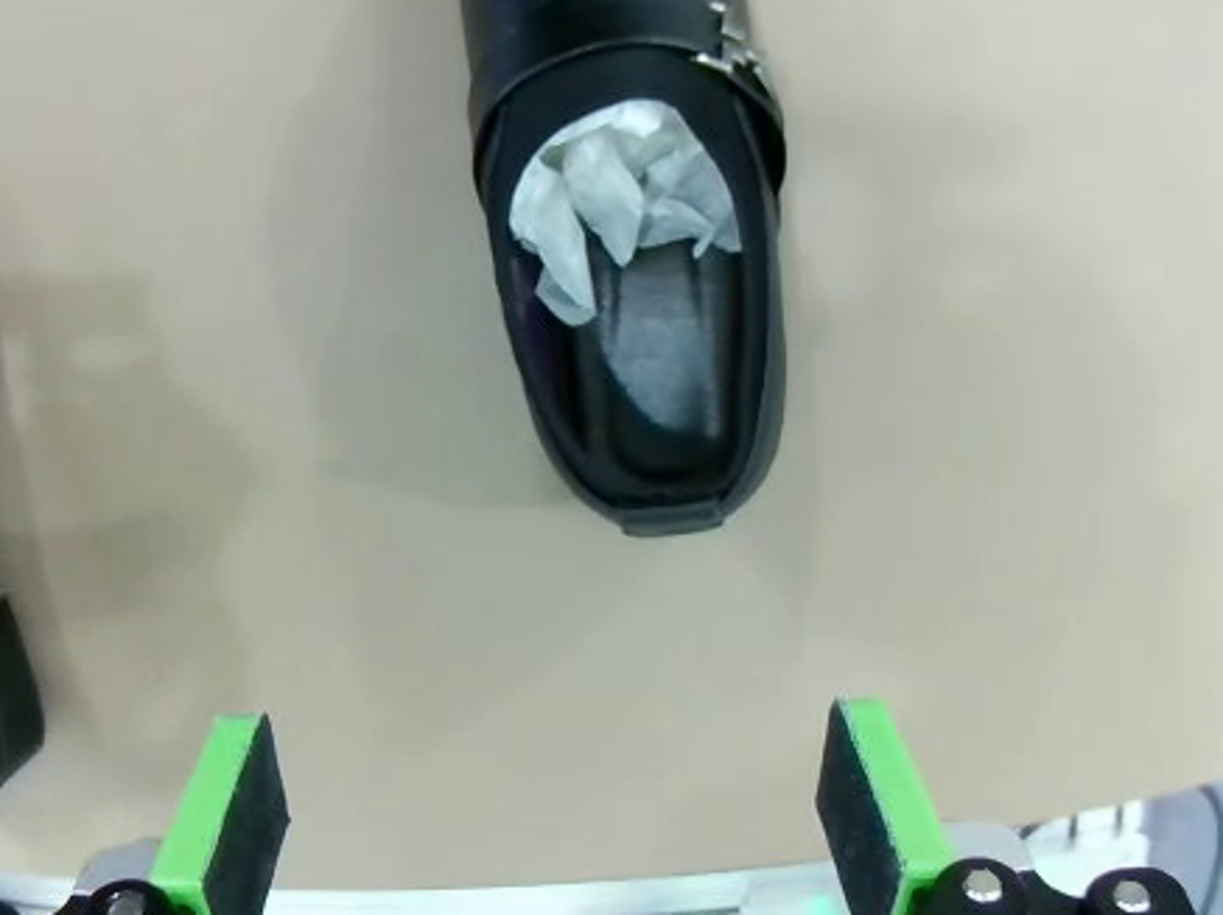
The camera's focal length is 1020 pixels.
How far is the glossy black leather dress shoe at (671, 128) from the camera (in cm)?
25.9
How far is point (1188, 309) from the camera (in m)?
0.31
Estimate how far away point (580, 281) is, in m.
0.25
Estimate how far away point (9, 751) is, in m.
0.35
